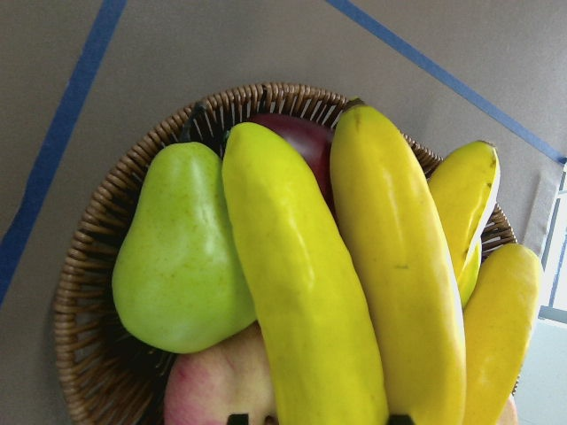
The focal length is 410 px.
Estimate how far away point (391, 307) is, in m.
0.15
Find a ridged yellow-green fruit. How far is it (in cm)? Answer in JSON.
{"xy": [306, 289], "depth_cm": 14.3}
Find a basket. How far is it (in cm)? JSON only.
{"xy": [112, 376], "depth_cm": 19.3}
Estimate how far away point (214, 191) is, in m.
0.17
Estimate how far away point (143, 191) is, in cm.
17.7
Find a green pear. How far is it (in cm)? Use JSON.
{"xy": [180, 289], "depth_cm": 16.0}
